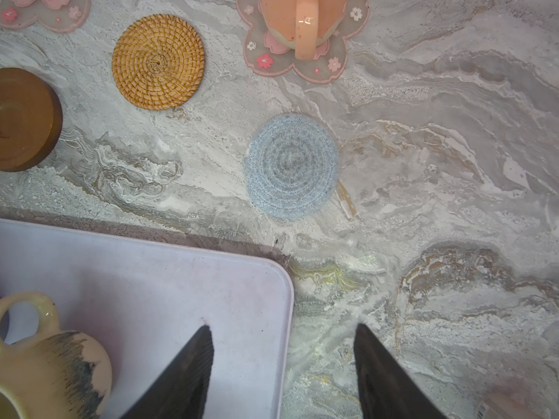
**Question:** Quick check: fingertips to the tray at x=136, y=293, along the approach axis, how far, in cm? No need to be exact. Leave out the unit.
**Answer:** 12

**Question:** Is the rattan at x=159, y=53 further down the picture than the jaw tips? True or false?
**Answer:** False

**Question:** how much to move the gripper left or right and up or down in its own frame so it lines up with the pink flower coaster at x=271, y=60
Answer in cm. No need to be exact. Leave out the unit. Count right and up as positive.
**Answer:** -1, 11

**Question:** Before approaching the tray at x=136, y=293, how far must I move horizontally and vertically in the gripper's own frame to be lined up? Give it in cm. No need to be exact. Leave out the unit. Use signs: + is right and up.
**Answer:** -16, -10

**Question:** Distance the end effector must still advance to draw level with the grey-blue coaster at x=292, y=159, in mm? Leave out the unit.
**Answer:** 191

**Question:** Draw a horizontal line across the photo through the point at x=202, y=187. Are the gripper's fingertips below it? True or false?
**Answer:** True

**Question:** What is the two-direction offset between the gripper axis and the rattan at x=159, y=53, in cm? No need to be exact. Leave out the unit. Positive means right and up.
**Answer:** -14, 11

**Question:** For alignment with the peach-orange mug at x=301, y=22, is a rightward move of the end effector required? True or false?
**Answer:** True

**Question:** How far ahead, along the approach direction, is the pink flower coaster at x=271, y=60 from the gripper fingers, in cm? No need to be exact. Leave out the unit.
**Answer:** 25

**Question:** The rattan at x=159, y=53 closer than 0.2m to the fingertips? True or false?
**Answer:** False

